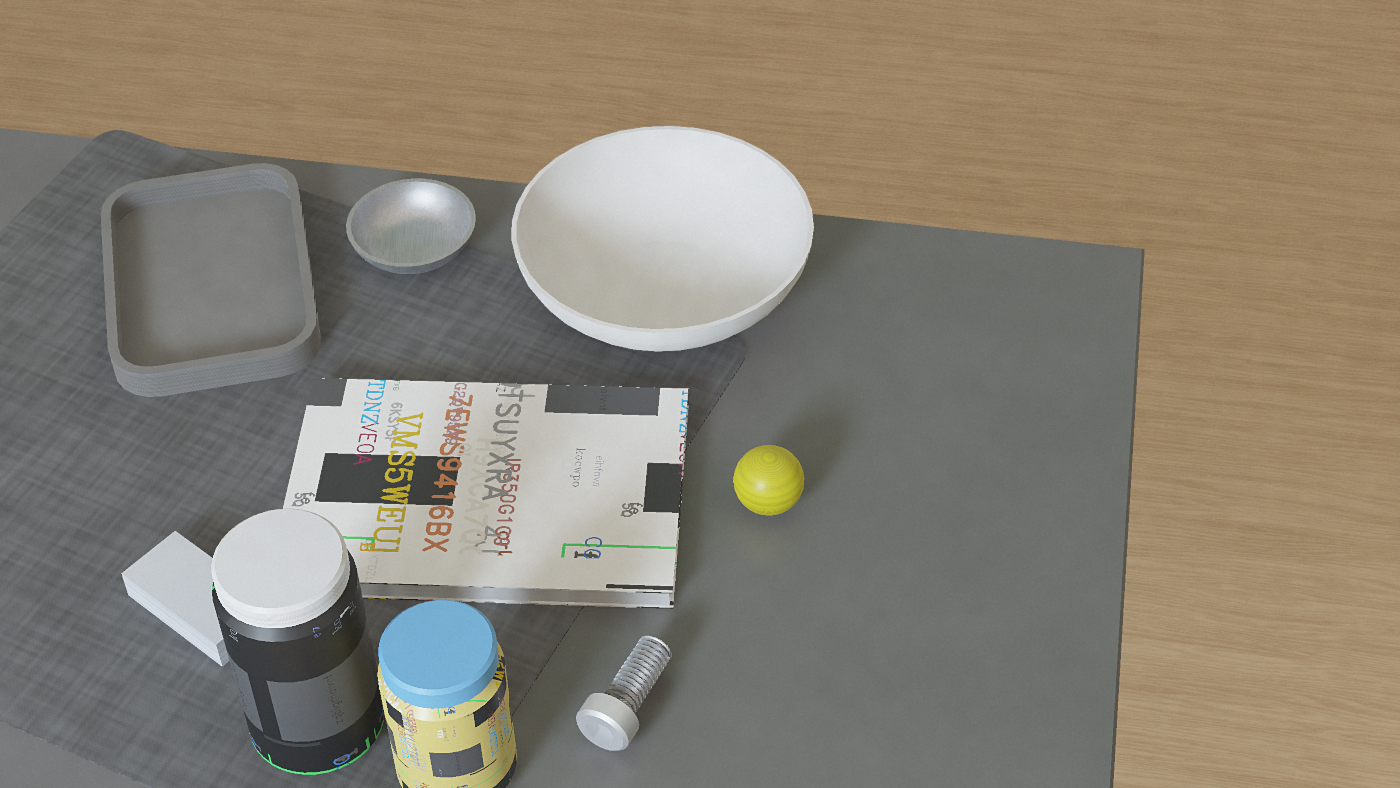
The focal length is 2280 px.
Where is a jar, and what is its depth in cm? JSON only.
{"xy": [446, 698], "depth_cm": 108.8}
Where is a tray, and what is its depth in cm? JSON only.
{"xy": [208, 280], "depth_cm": 142.5}
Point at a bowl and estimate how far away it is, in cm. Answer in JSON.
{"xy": [662, 236], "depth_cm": 144.4}
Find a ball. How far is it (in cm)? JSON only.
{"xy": [768, 480], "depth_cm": 126.6}
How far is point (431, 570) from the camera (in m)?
1.251
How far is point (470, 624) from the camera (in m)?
1.111
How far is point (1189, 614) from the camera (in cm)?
203.9
